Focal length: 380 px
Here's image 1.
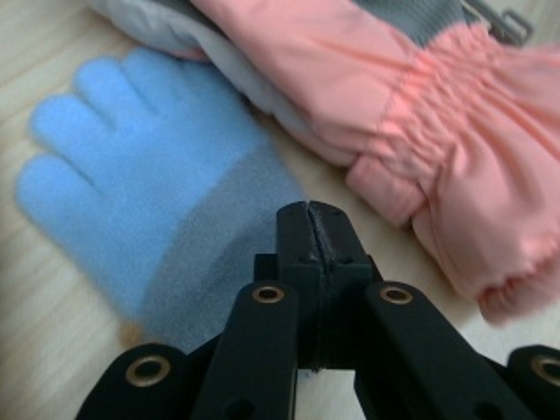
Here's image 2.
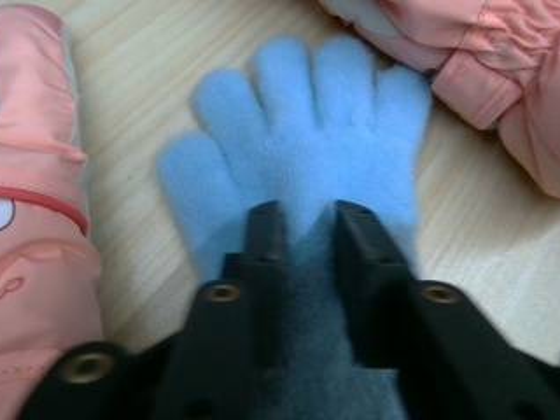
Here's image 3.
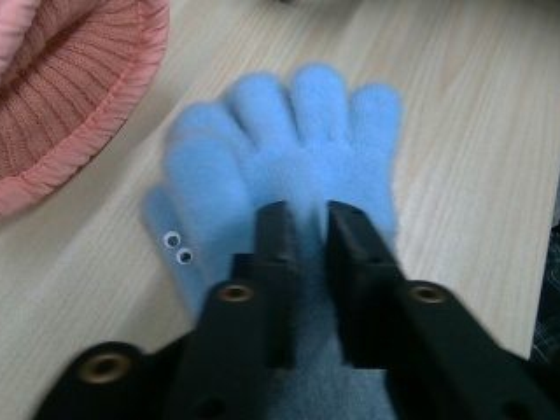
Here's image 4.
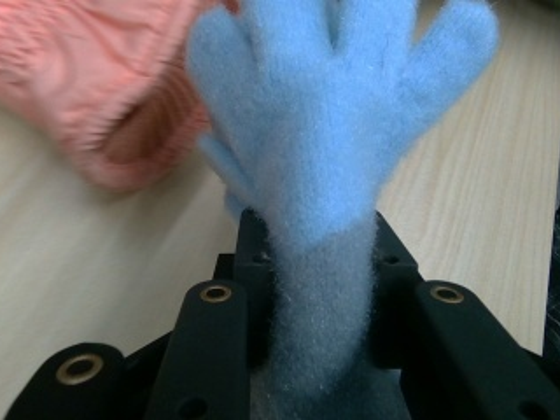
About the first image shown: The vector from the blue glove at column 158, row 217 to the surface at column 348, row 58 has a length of 77 millimeters.
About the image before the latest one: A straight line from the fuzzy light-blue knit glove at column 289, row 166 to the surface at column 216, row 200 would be 33 millimeters long.
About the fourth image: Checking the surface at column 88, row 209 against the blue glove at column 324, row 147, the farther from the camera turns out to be the surface at column 88, row 209.
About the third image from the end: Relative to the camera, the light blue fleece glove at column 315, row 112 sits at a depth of 114 millimeters.
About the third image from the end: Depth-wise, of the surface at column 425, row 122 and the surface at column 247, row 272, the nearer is the surface at column 247, row 272.
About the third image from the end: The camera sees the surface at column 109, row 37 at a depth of 138 millimeters.
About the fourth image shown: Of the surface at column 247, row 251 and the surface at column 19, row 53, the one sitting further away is the surface at column 19, row 53.
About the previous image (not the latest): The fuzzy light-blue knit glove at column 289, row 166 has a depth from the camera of 125 millimeters.
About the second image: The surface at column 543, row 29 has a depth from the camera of 96 millimeters.
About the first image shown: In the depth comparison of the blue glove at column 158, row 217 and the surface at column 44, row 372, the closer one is the surface at column 44, row 372.
